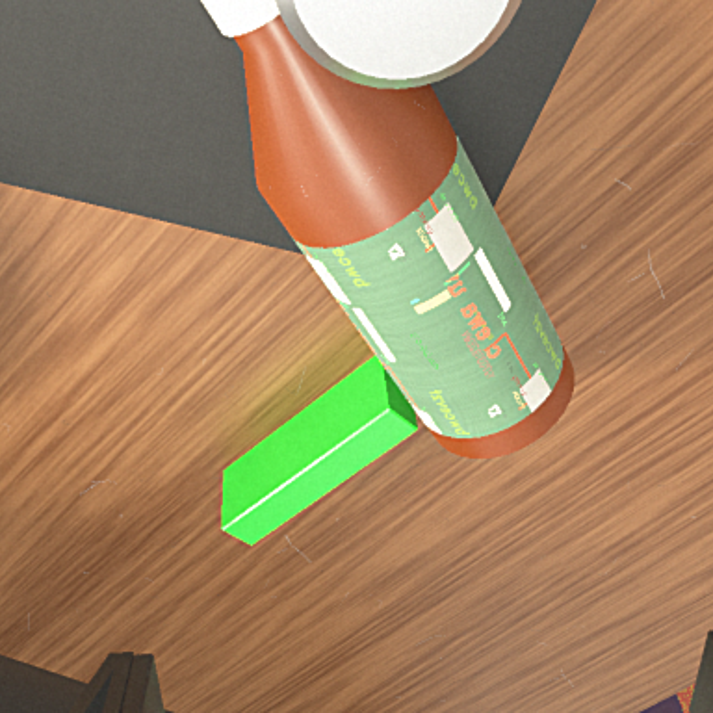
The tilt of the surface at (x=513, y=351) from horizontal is 33 degrees.
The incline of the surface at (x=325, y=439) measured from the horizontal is 89 degrees.
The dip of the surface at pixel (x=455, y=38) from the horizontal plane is 0 degrees.
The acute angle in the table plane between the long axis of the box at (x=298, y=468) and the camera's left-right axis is 43 degrees.
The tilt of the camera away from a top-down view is 41 degrees.
